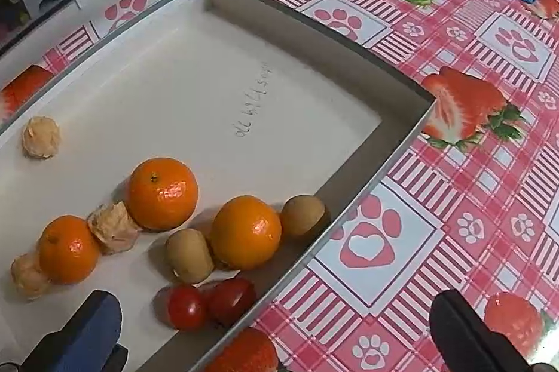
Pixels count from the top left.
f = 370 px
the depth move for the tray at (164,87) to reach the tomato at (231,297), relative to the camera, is closer
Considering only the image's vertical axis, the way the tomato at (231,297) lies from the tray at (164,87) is down.
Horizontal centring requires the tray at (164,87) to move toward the right.
